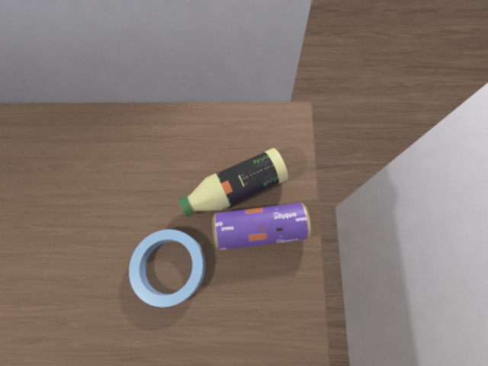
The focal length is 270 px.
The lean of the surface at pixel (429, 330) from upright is 0°.
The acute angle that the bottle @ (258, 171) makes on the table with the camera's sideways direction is 25°.
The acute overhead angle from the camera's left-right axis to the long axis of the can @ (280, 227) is 7°.
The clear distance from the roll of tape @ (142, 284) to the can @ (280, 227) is 2.3 cm.
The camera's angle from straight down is 18°.
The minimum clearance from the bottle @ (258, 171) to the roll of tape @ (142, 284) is 2.3 cm.
